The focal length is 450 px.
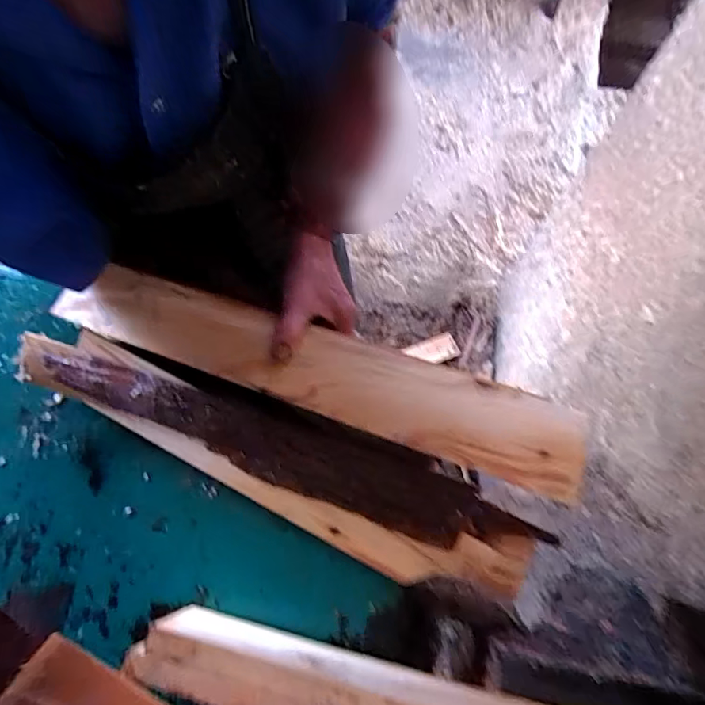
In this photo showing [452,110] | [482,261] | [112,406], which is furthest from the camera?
[452,110]

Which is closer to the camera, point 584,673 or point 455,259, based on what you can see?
point 584,673

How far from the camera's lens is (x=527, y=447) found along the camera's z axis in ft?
1.157

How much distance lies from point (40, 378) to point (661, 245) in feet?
2.336

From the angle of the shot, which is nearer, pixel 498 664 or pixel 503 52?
pixel 498 664

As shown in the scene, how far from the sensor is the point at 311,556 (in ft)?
1.433

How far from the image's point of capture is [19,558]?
43.6 centimetres

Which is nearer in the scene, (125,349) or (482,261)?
(125,349)

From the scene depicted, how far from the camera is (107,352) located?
44.9 cm

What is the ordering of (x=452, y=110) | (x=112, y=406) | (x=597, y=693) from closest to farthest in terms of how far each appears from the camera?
(x=597, y=693) < (x=112, y=406) < (x=452, y=110)

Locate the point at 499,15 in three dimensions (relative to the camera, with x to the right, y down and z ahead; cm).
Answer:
(58.0, -133.0, 176.4)

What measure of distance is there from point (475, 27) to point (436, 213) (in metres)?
0.865

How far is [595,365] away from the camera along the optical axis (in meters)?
0.636

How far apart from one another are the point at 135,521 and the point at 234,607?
0.130 metres

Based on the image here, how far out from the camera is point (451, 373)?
0.386 metres

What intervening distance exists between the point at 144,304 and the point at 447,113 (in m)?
1.595

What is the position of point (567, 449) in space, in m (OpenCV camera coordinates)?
(0.166, 0.075, 0.346)

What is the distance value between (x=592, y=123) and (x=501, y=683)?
179.7 centimetres

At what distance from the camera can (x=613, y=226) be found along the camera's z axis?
0.663 meters

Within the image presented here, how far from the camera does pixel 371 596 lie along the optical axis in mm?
421

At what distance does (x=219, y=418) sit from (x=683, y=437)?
439 mm

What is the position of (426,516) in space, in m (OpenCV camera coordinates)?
(0.062, 0.136, 0.373)

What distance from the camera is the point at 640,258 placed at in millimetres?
574
